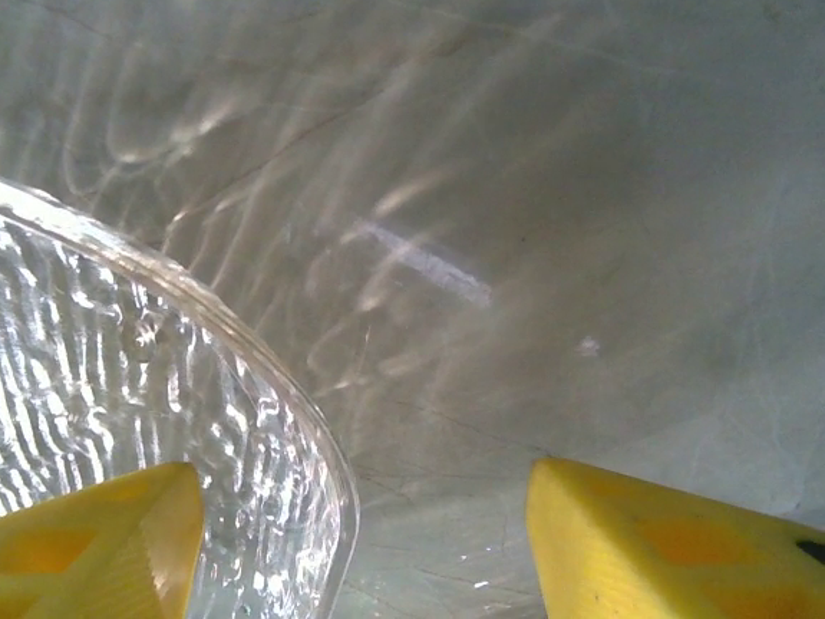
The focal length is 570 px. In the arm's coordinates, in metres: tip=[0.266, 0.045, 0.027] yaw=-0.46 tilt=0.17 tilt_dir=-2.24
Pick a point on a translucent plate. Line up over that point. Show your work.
Translucent plate: at (73, 361)
Spot straight below the gripper: (364, 426)
Gap right in the image ≈ -0.050 m
Gap up in the image ≈ 0.014 m
Image right, in the arm's axes = (cos(yaw), sin(yaw)) = (cos(-0.46), sin(-0.46)) = (0.896, -0.444)
Image up, in the arm's axes = (-sin(yaw), cos(yaw)) = (0.444, 0.896)
Move = gap right · image right + gap up · image up = -0.050 · (0.896, -0.444) + 0.014 · (0.444, 0.896) = (-0.039, 0.035) m
Goal = tip + move = (0.266, 0.045) + (-0.039, 0.035) = (0.227, 0.080) m
Length of the move = √((-0.039)² + 0.035²) = 0.052 m
Lined up before moving (within 0.02 m)? 0.052 ≥ 0.02, so no
